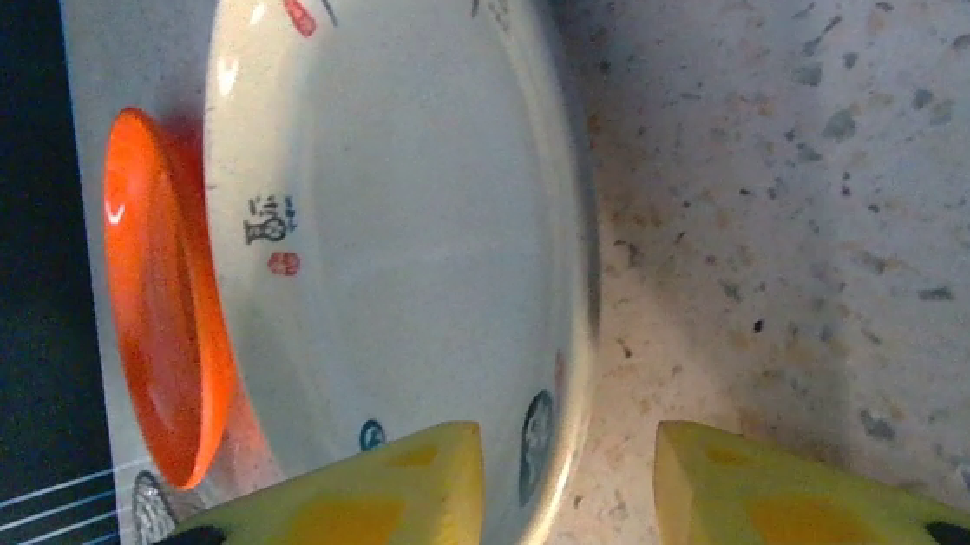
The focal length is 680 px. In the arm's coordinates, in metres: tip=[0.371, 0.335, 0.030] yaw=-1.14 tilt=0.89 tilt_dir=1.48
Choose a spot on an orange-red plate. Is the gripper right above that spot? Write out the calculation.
Orange-red plate: at (165, 302)
Where the gripper would land: (567, 457)
Error right in the picture ~ -0.262 m
Error up in the picture ~ -0.018 m (measured parallel to the ground, though from here the point appears above the landing spot)
Picture right, in the arm's axes = (cos(yaw), sin(yaw)) = (cos(-1.14), sin(-1.14)) = (0.418, -0.909)
Picture up, in the arm's axes = (-sin(yaw), cos(yaw)) = (0.909, 0.418)
Move = error right * picture right + error up * picture up = -0.262 * (0.418, -0.909) + (-0.018) * (0.909, 0.418) = (-0.126, 0.231) m
New position = tip + move = (0.371, 0.335) + (-0.126, 0.231) = (0.245, 0.566) m
Length of the move = sqrt((-0.126)**2 + 0.231**2) = 0.263 m
Lined up (within 0.02 m)? 0.263 >= 0.02, so no
